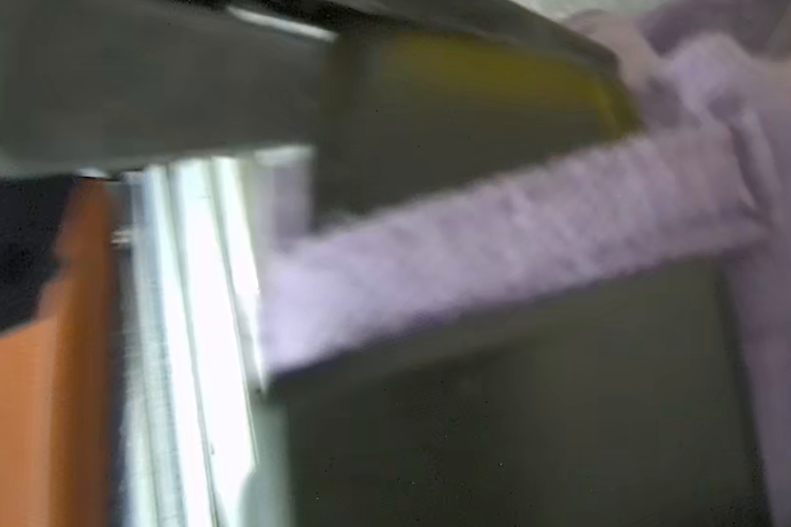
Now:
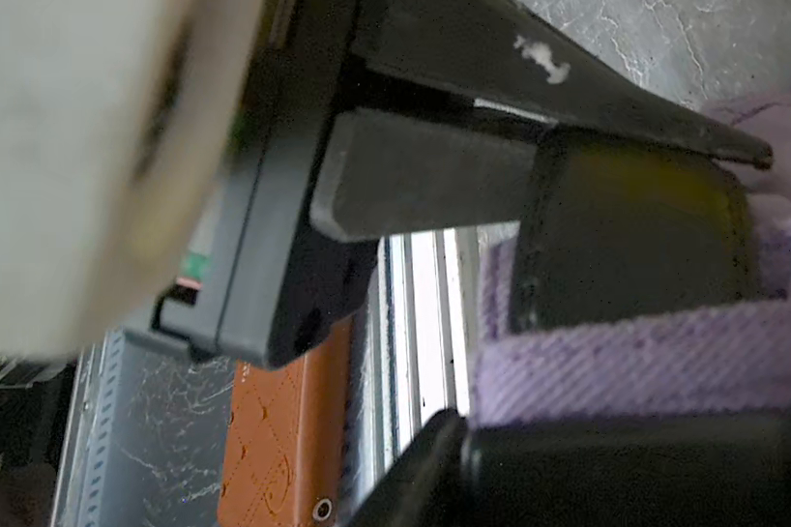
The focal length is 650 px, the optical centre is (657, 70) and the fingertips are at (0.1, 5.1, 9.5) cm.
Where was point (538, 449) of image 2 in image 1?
[376, 378]
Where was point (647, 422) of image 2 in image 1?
[533, 305]
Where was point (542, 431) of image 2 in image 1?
[382, 353]
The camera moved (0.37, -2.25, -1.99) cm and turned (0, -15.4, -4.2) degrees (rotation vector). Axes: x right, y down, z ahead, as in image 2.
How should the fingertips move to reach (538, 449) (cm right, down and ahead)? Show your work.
Same point in image 1: (376, 378)
Lens distortion: small, but non-square pixels can throw off triangulation
Estimated depth: about 7.8 cm
Right of the camera: about -1.4 cm
Down from the camera: about 4.2 cm
From the fingertips = (right, down, depth) - fingertips = (-1.4, 4.2, 7.8) - (0.1, 5.1, 9.5) = (-1.5, -0.9, -1.7) cm
If I closed now, would that point be between the fingertips? maybe
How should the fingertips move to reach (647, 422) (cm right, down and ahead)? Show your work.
Same point in image 1: (533, 305)
Lens distortion: small, but non-square pixels can throw off triangulation
Estimated depth: about 7.9 cm
Right of the camera: about -0.1 cm
Down from the camera: about 4.0 cm
From the fingertips = (right, down, depth) - fingertips = (-0.1, 4.0, 7.9) - (0.1, 5.1, 9.5) = (-0.2, -1.1, -1.6) cm
If I closed now, would that point be between the fingertips? maybe
